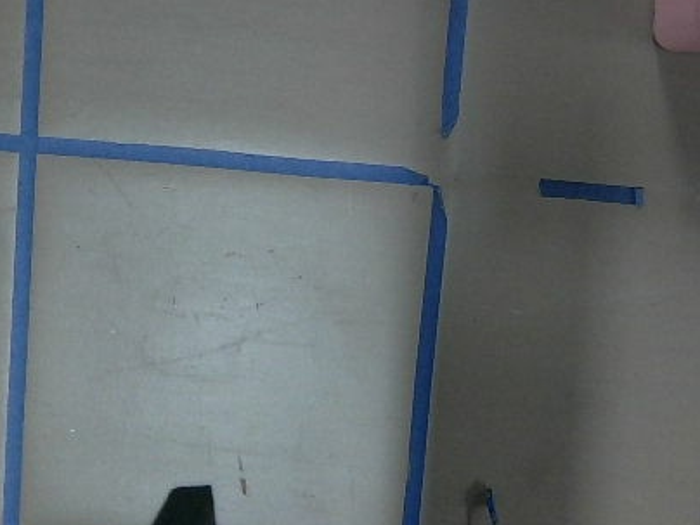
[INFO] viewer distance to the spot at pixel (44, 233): 49 cm
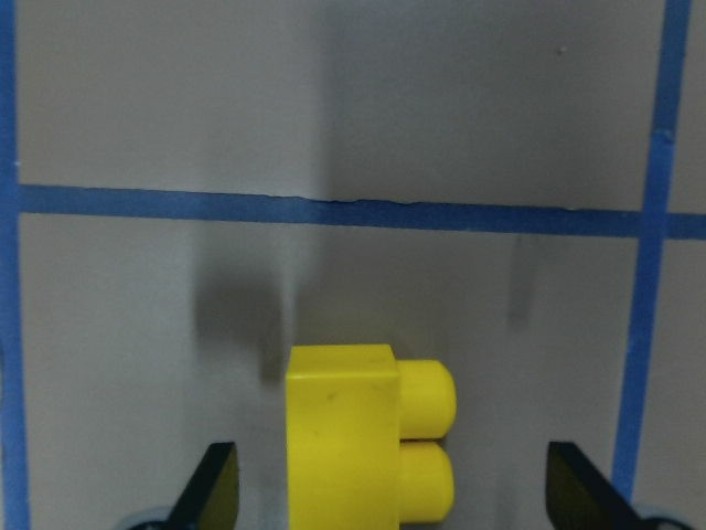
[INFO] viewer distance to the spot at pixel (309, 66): 18 cm
